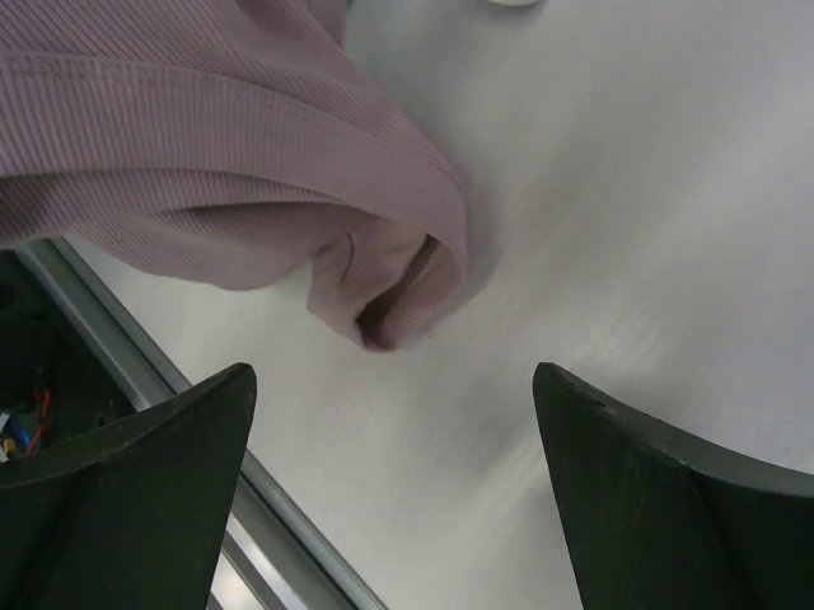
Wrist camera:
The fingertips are 5 cm off the table.
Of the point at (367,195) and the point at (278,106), the point at (278,106) is higher.
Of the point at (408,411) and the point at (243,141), the point at (408,411) is lower.
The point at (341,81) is 7 cm above the table.
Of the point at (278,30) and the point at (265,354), the point at (278,30) is higher.
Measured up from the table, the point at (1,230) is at 13 cm.
